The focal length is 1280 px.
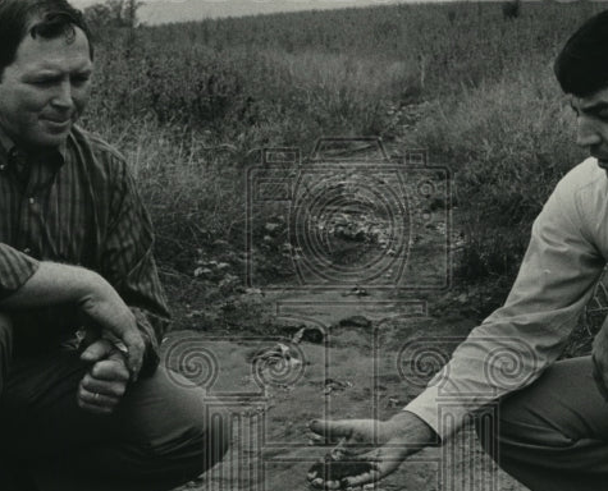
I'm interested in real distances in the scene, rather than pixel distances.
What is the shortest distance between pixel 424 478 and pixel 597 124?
1739mm

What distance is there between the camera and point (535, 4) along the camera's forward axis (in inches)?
367

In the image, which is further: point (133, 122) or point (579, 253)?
point (133, 122)

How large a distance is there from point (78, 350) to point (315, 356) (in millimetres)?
2292

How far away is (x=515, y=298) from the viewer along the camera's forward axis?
126 inches

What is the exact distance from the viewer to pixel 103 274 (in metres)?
3.56

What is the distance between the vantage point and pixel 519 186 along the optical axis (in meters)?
7.25

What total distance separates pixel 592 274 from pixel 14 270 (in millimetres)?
1433

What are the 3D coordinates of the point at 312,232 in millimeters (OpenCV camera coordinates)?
(53, -78, 7406)

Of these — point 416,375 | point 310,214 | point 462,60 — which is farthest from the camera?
point 462,60

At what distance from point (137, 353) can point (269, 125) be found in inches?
216

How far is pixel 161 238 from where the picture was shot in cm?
677

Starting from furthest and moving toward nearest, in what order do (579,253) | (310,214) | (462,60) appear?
(462,60)
(310,214)
(579,253)

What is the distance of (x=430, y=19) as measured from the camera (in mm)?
10412

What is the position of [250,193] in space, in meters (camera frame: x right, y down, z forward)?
(-0.32, -0.31, 7.67)

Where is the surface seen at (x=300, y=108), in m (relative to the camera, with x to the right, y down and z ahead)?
(-0.03, -1.01, 9.33)

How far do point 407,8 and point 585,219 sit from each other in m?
7.70

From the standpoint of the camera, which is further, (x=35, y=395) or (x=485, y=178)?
(x=485, y=178)

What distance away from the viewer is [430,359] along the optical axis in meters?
5.65

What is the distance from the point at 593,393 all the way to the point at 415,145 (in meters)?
5.95

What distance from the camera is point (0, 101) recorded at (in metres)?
3.33

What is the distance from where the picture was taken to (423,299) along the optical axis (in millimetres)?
6403

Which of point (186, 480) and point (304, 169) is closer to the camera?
point (186, 480)
